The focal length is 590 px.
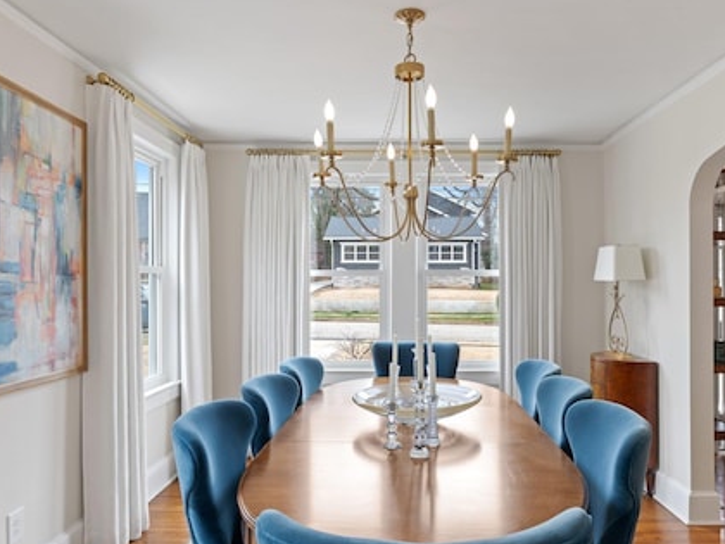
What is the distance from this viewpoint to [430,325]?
4864mm

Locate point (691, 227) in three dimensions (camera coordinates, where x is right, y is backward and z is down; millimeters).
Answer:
(1892, -3282, -257)

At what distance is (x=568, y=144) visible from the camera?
188 inches

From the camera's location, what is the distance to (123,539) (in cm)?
311

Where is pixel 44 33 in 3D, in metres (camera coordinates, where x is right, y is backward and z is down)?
(-1.43, -2.79, -1.07)

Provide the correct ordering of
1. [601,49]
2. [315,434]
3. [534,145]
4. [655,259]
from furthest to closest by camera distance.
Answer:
[534,145] > [655,259] > [601,49] > [315,434]

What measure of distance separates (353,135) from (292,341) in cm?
169

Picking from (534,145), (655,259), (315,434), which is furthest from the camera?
(534,145)

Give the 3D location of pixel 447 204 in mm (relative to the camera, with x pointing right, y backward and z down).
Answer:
(741, -5035, -574)

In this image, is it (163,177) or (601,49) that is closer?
(601,49)

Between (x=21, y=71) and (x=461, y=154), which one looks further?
(x=461, y=154)

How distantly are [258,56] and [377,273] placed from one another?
7.53 feet

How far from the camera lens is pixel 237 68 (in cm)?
321

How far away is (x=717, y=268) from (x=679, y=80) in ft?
6.28

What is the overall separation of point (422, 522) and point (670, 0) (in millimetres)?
2247

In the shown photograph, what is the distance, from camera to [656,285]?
375cm

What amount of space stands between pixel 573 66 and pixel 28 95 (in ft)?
8.59

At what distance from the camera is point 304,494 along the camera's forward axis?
1630mm

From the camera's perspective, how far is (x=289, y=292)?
186 inches

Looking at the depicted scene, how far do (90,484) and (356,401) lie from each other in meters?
1.56

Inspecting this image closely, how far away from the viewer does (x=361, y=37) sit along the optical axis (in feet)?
8.99

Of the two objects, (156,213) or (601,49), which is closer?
(601,49)

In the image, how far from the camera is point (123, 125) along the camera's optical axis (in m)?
3.29
